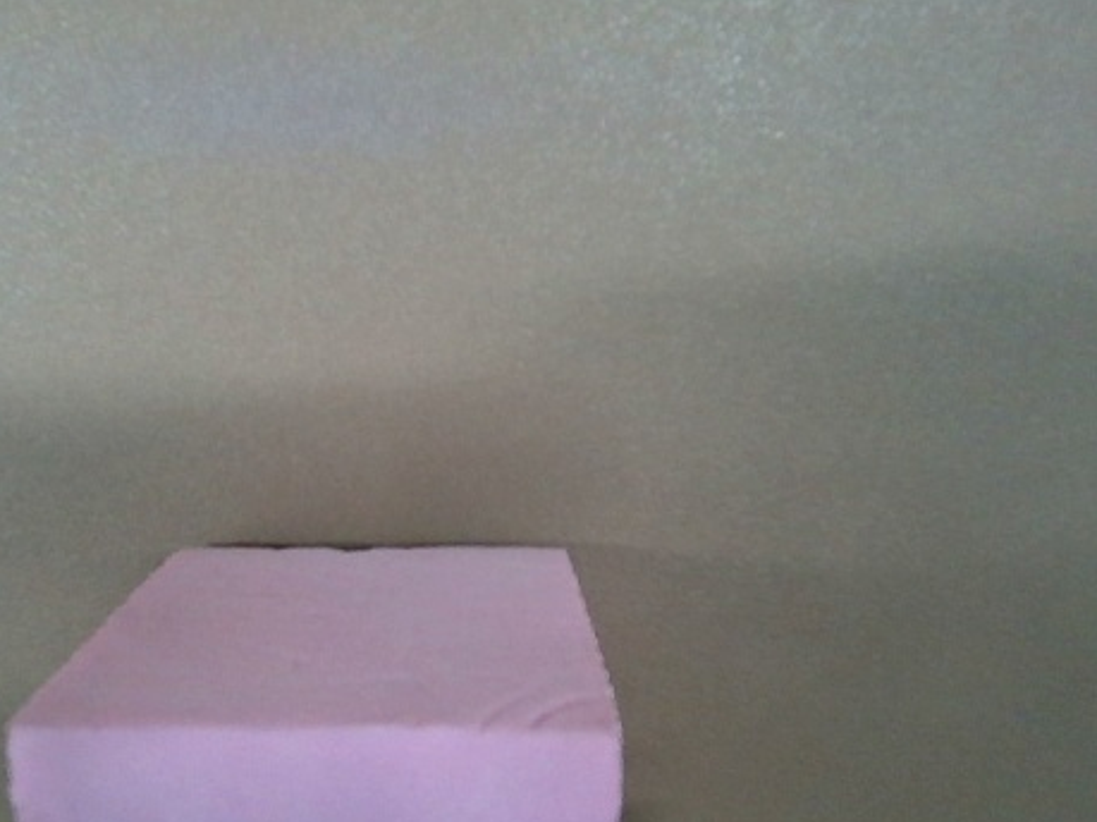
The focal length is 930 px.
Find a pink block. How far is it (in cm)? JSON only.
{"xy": [321, 770], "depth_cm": 9.5}
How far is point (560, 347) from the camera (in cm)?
13.9
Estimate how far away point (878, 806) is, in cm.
16.0
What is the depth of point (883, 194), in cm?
13.0
